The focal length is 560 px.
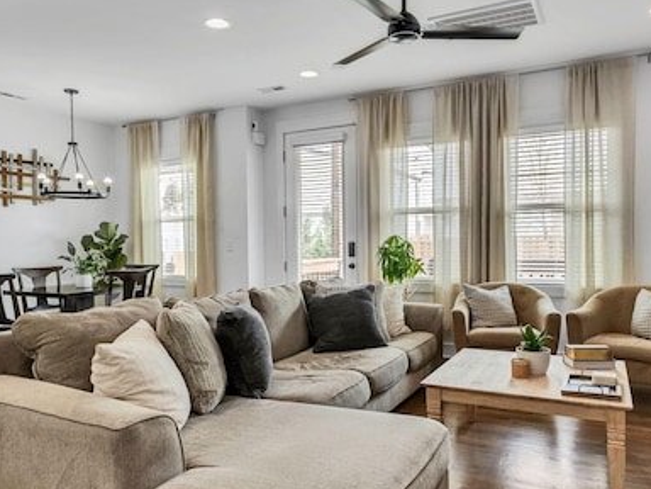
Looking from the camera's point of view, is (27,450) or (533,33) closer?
(27,450)

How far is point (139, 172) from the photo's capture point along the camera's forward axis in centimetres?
721

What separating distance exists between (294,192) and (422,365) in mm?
3022

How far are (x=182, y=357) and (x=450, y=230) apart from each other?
3.67m

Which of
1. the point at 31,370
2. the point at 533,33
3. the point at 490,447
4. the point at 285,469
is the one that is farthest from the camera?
the point at 533,33

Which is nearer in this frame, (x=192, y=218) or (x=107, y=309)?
(x=107, y=309)

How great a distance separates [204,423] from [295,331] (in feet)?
5.11

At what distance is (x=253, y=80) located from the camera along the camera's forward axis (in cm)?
558

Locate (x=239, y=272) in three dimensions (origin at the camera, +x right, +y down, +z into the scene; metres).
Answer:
(-0.98, 0.33, 6.49)

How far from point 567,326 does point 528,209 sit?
134 cm

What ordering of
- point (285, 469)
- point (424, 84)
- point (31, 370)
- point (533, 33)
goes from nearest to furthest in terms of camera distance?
point (285, 469) < point (31, 370) < point (533, 33) < point (424, 84)

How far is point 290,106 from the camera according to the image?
21.5ft

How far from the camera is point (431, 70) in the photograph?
523 centimetres

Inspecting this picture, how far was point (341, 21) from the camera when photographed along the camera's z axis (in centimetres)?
412

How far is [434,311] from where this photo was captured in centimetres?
452

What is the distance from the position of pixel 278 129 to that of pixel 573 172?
3236mm

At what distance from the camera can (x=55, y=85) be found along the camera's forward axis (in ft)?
18.5

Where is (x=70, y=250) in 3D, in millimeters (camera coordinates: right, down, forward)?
(-2976, 82, 6652)

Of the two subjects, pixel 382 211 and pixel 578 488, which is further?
pixel 382 211

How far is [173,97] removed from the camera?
6130 millimetres

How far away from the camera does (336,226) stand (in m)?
6.19

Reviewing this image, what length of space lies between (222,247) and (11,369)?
4339 mm

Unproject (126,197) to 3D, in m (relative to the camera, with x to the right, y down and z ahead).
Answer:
(-2.57, -0.59, 7.40)
